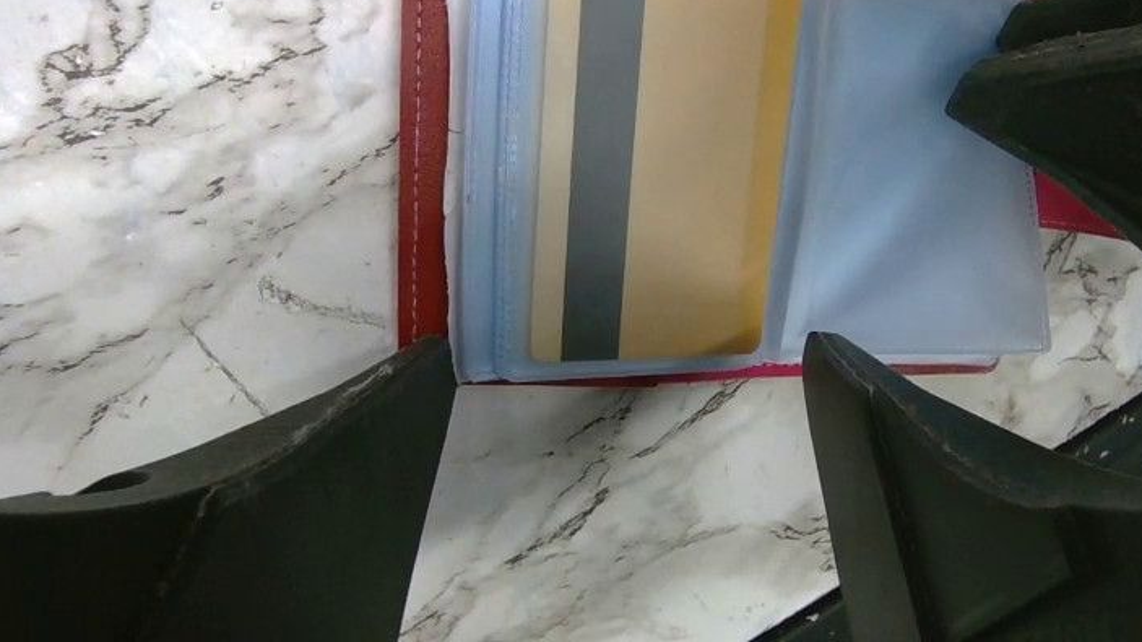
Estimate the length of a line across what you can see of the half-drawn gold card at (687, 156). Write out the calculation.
Real size ~ 5.4 cm
Edge pixels: (542, 145), (781, 164)
Apparent size = sqrt((781 - 542)**2 + (164 - 145)**2) = 240 px
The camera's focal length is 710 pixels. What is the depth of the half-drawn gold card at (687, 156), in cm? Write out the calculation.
Distance = focal length * real size / apparent size = 710 * 5.4 / 240 = 16.0 cm
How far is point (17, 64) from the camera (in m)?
0.12
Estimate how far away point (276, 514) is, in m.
0.08
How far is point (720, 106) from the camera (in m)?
0.15
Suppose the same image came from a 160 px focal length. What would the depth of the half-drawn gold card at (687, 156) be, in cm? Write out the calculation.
Distance = focal length * real size / apparent size = 160 * 5.4 / 240 = 3.6 cm
